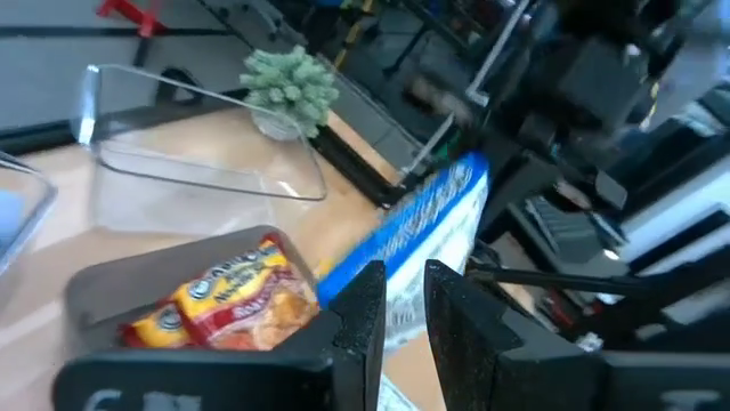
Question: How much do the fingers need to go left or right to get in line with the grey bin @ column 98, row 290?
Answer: Left: 26cm.

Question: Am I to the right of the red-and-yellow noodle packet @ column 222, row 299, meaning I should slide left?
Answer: Yes.

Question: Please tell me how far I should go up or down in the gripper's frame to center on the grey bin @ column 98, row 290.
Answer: Down: 13cm.

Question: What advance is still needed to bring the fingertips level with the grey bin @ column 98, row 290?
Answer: 19cm.

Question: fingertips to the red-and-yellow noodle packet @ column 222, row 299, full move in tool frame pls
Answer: Left: 14cm / down: 12cm / forward: 17cm.

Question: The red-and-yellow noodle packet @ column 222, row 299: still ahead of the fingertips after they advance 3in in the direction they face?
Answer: Yes.

